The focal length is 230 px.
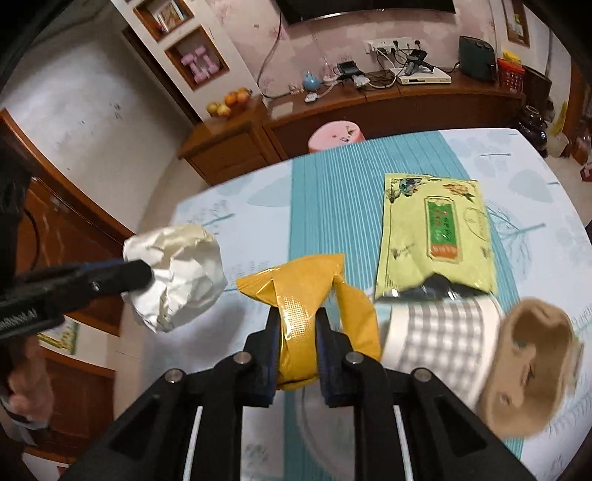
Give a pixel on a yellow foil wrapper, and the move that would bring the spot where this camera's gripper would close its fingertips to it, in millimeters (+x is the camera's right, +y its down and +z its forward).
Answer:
(307, 292), offset (4, -17, -16)

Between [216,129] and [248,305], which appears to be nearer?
[248,305]

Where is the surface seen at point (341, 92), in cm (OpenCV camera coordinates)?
(24.8, -90.1, 100.3)

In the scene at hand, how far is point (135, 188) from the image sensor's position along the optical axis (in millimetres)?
1743

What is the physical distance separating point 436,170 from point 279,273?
0.24 meters

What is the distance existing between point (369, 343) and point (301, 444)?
13.3 centimetres

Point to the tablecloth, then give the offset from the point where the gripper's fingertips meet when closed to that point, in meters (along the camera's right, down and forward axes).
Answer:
(333, 207), offset (0.041, -0.091, 0.126)

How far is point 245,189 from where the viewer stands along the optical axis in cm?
33.4

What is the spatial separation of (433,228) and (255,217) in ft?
0.71

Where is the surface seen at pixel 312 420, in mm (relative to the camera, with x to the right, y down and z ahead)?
(13, 143, 158)

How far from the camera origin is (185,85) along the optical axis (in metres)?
1.00

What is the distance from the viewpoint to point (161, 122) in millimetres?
2009

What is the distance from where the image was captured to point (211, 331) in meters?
0.24

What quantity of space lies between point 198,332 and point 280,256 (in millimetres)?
135

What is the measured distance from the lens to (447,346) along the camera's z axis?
0.364 feet

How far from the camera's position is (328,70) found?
1073mm

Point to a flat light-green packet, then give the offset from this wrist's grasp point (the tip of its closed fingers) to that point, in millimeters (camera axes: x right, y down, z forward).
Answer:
(437, 237), offset (122, -52, 42)

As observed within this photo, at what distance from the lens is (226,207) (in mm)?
330

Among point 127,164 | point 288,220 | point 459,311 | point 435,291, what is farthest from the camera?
point 127,164

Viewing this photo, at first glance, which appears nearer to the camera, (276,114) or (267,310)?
(267,310)
